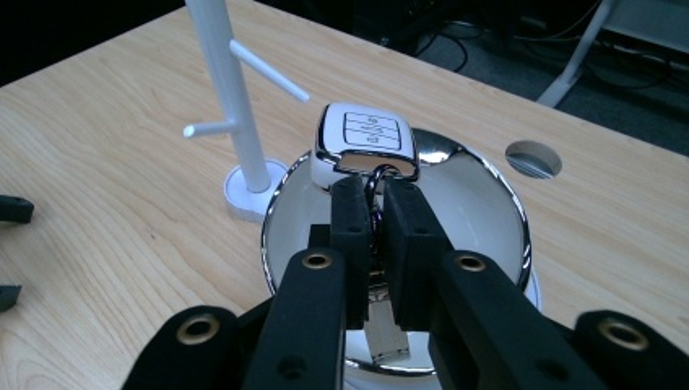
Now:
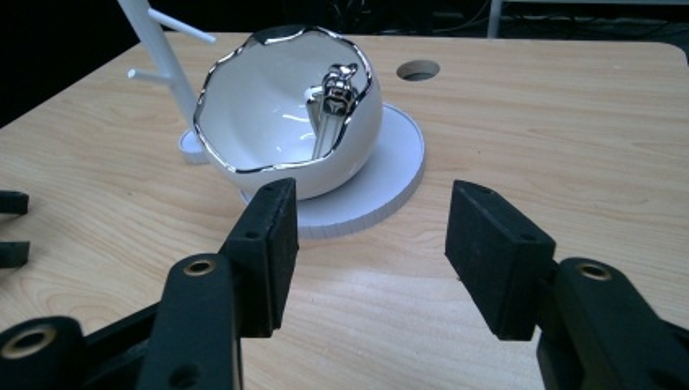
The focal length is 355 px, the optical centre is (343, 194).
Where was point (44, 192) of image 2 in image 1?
[54, 195]
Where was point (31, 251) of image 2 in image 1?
[23, 290]
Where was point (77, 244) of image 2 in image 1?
[78, 297]
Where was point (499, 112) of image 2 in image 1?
[638, 270]
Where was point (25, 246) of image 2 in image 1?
[15, 291]
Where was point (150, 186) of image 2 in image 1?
[179, 233]
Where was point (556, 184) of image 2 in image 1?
out of view
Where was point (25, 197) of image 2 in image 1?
[30, 206]
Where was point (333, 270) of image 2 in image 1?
out of view
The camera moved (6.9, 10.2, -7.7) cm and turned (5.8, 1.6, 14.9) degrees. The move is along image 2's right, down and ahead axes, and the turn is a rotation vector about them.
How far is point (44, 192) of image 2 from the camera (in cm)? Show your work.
Same point in image 1: (54, 195)
Lens distortion: small
Corrected for the turn = (54, 195) rotated by (-5.8, -1.6, -14.9) degrees = (47, 310)
Disparity in y = 310 − 192 = 118 px
Pixels from centre = 310 − 194 = 116 px
Depth = (focal length × move down − pixels from centre × move ahead) ÷ disparity = (355 × 10.2 − 116 × (-7.7)) ÷ 118 = (3621 − (-893.2)) ÷ 118 = 4514.2 ÷ 118 = 38.3 cm
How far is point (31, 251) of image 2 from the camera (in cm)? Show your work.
Same point in image 1: (23, 290)
Lens distortion: small
Corrected for the turn = (23, 290) rotated by (-5.8, -1.6, -14.9) degrees = (32, 420)
Disparity in y = 420 − 251 = 169 px
Pixels from centre = 420 − 194 = 226 px
Depth = (focal length × move down − pixels from centre × move ahead) ÷ disparity = (355 × 10.2 − 226 × (-7.7)) ÷ 169 = (3621 − (-1740.2)) ÷ 169 = 5361.2 ÷ 169 = 31.7 cm
